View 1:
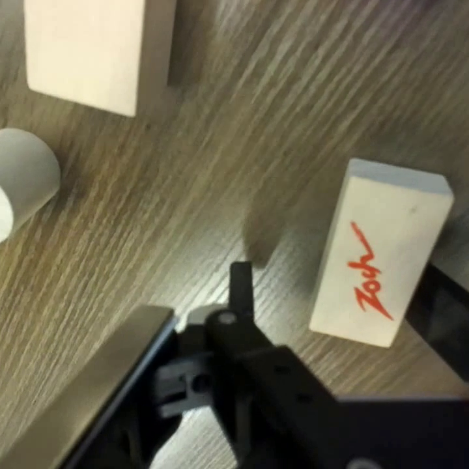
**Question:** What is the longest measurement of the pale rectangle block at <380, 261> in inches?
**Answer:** About 2.2 inches.

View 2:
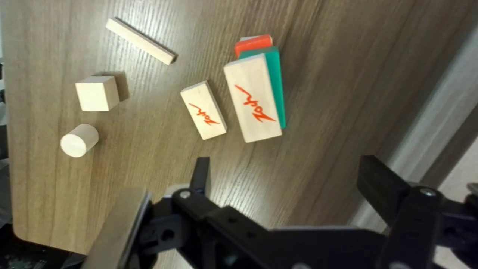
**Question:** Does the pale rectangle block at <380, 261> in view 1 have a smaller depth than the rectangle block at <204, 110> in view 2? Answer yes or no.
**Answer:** Yes.

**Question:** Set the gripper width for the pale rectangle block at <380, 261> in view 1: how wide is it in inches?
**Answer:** About 1.1 inches.

